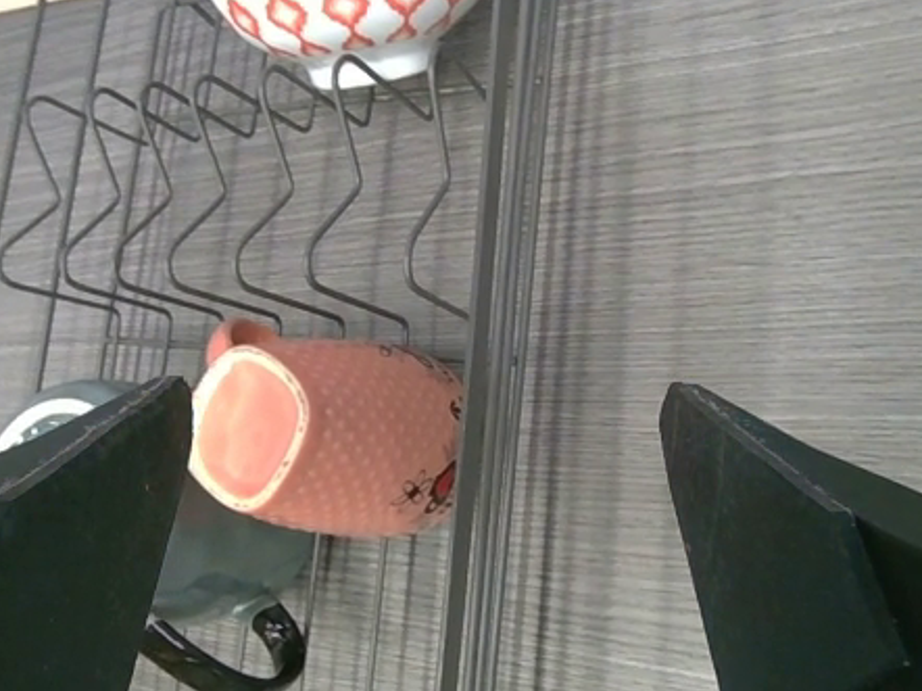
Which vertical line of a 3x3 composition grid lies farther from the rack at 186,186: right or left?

right

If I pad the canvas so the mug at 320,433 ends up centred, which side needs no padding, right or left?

right

